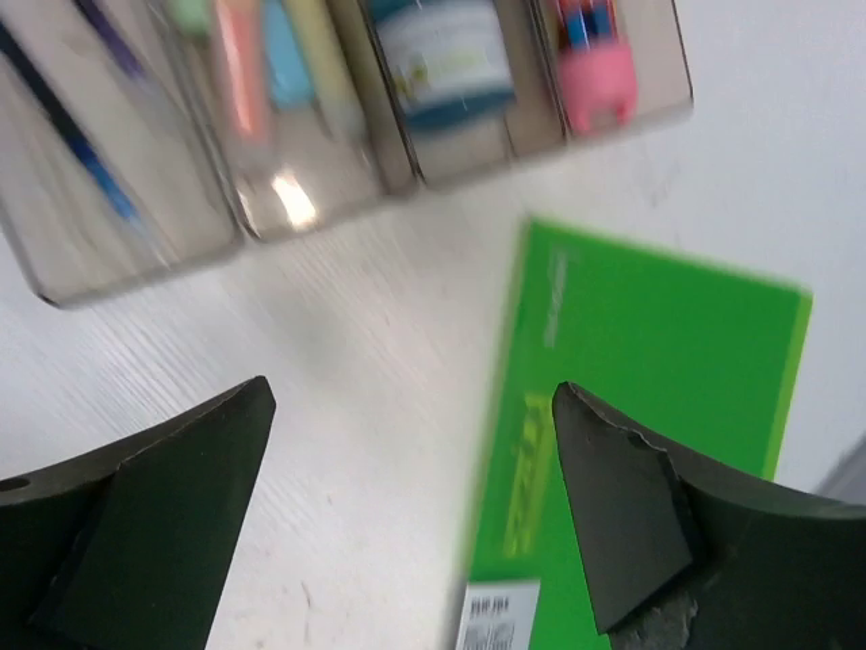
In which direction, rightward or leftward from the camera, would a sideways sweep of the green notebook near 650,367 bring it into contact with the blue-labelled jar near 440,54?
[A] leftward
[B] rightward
[A] leftward
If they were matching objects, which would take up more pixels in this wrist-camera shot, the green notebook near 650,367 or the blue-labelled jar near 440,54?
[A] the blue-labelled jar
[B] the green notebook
[A] the blue-labelled jar
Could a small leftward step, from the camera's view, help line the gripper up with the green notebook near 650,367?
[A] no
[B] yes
[A] no
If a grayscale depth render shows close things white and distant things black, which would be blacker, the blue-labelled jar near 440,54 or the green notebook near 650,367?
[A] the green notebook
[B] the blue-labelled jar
[A] the green notebook
